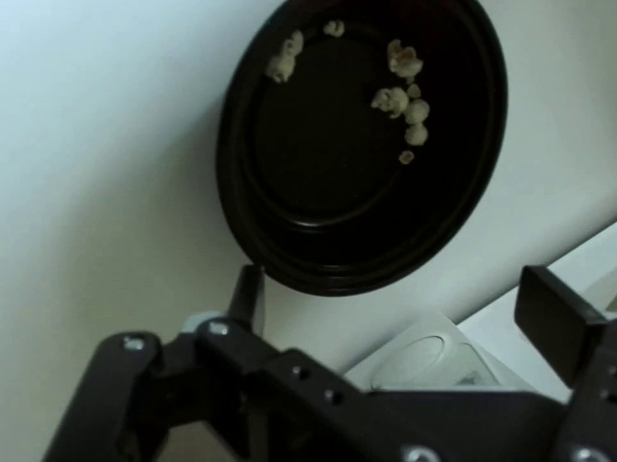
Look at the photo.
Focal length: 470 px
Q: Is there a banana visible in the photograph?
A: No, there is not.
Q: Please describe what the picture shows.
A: The picture shows a black bowl holding a few pieces of popcorn on a white surface, with black gripper parts in the foreground and a white object partly visible behind them.
Q: How far into the scene is the bowl at [324, 147], counting from the camera, in m?
A: 0.293 metres
Q: How much depth separates the surface at [371, 162] from the surface at [552, 256], in m?
A: 0.162 metres
Q: Nearer to camera: the surface at [31, 32], or the surface at [329, 279]?
A: the surface at [31, 32]
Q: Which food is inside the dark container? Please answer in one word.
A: Popcorn
